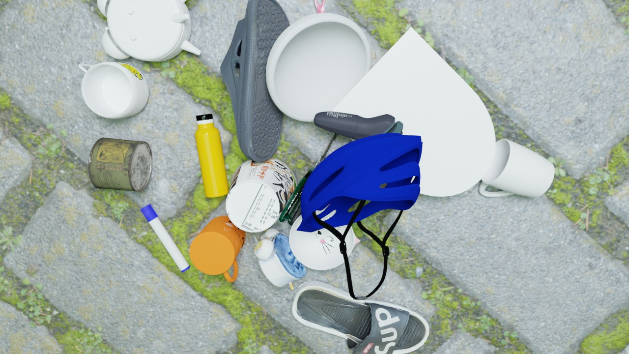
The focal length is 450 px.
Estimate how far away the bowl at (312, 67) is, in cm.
72.7
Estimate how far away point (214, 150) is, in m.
0.776
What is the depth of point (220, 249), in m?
0.767
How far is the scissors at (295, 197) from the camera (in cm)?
79.2
